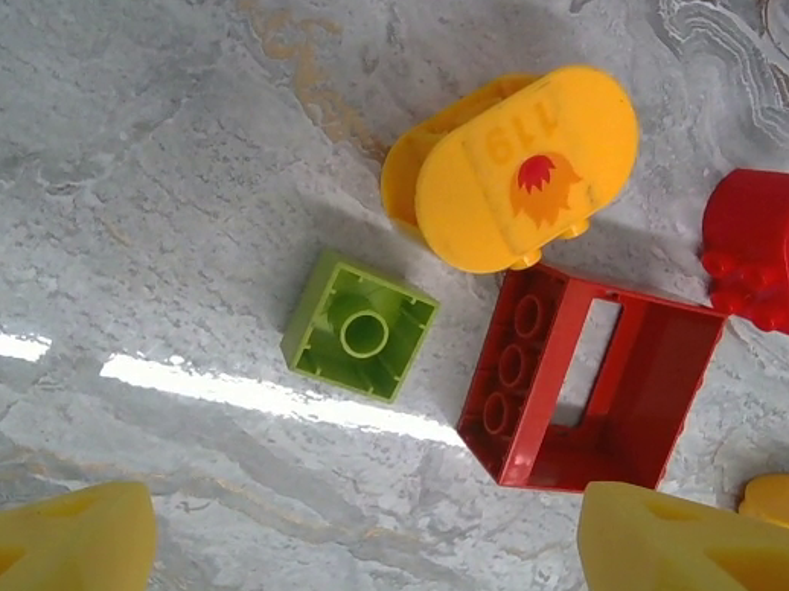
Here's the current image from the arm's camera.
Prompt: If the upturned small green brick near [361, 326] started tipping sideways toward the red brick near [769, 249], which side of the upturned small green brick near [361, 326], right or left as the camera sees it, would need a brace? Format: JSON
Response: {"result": "right"}

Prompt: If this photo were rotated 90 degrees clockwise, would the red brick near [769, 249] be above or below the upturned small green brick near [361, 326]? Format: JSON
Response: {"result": "below"}

